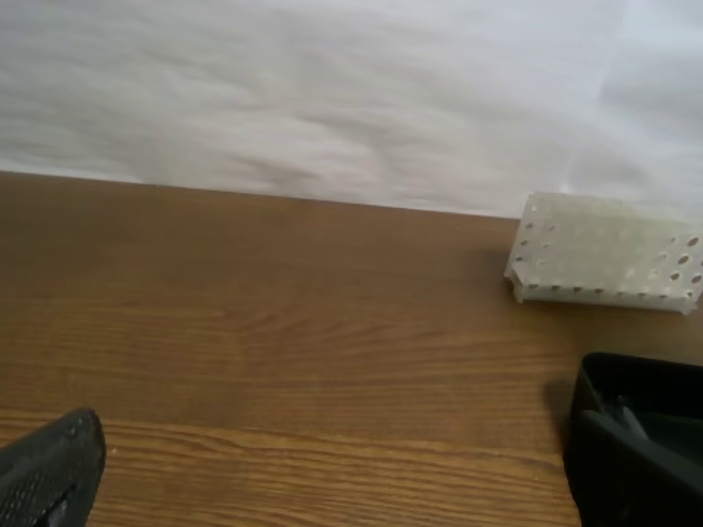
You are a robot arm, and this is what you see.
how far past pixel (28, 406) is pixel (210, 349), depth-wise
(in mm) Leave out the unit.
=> 65
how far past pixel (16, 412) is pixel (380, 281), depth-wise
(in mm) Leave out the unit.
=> 185
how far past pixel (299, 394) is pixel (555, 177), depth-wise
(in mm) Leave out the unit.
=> 287
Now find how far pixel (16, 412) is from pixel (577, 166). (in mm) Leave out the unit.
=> 636
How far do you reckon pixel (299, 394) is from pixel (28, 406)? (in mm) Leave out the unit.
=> 178
